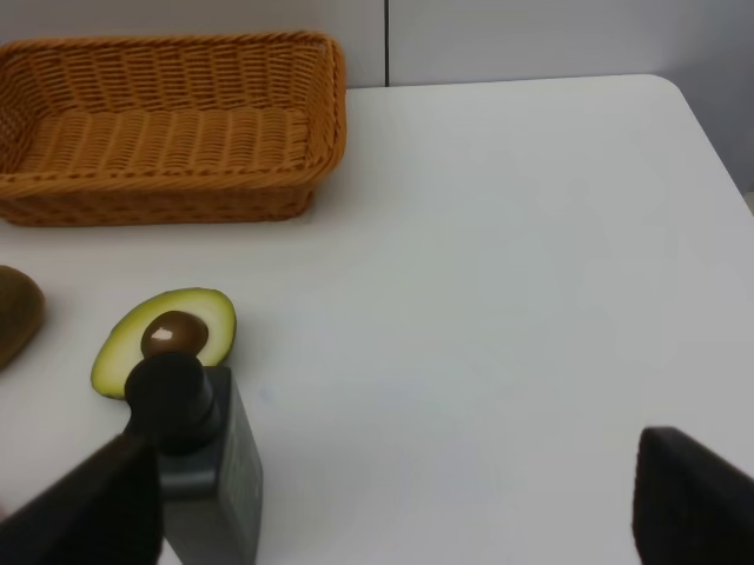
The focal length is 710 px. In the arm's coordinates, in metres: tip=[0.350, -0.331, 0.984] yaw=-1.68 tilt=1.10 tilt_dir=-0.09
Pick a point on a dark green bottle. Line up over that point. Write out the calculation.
Dark green bottle: pixel (207, 471)
Spot straight below the gripper: below the picture
Offset right in the picture ≈ -0.081 m
Offset up in the picture ≈ 0.084 m
Picture right, in the arm's axes = (cos(yaw), sin(yaw)) = (cos(-1.68), sin(-1.68)) = (-0.109, -0.994)
Picture up, in the arm's axes = (-sin(yaw), cos(yaw)) = (0.994, -0.109)
Move = offset right · picture right + offset up · picture up = -0.081 · (-0.109, -0.994) + 0.084 · (0.994, -0.109) = (0.092, 0.071) m
Target = tip + move = (0.350, -0.331) + (0.092, 0.071) = (0.442, -0.260) m
Distance to move = √(0.092² + 0.071²) = 0.116 m
Lined up to begin with (within 0.02 m)? 0.116 ≥ 0.02, so no
